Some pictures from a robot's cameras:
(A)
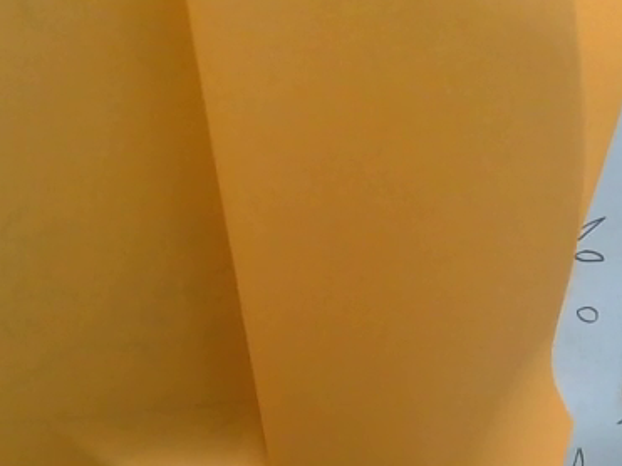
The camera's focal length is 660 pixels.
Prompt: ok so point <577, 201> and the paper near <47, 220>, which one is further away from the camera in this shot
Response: point <577, 201>

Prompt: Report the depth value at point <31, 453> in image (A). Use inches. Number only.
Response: 2.8

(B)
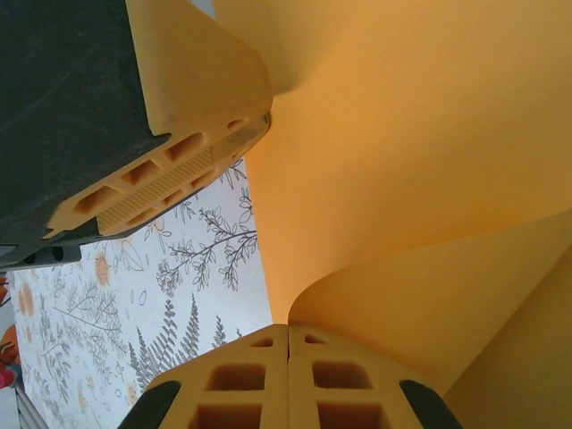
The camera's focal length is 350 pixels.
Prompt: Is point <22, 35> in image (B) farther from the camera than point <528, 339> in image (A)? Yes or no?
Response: No.

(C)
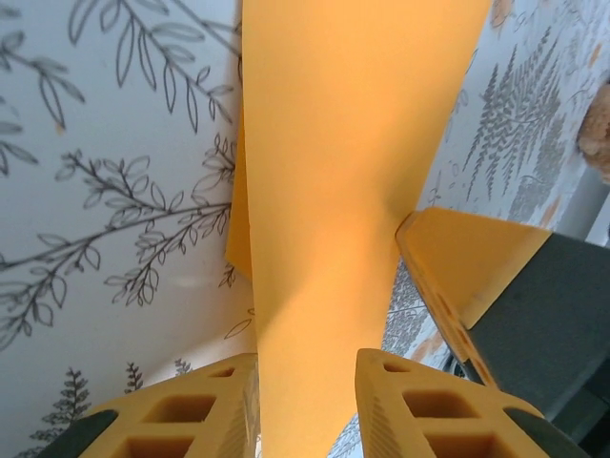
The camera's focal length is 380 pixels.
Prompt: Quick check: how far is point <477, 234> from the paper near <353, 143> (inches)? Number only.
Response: 1.8

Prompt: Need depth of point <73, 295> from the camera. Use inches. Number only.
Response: 2.7

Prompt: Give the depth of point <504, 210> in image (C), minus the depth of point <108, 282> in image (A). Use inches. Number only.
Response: 8.2

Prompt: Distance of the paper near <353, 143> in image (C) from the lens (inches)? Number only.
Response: 4.3

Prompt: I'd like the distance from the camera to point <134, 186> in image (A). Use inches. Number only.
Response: 2.7

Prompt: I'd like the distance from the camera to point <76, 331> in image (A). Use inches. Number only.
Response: 2.7

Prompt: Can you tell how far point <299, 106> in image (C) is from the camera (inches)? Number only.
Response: 3.5

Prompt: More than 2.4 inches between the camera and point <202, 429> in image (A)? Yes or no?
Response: Yes.

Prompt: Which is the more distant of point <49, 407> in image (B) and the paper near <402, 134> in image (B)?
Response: point <49, 407> in image (B)

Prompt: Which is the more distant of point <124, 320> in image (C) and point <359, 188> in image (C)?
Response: point <359, 188> in image (C)

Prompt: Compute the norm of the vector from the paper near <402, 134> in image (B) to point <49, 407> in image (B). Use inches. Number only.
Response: 18.5

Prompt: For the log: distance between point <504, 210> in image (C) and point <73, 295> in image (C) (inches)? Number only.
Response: 11.3

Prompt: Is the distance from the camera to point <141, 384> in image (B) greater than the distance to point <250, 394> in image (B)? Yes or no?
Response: Yes.

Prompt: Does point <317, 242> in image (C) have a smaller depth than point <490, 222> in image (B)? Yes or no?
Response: No.

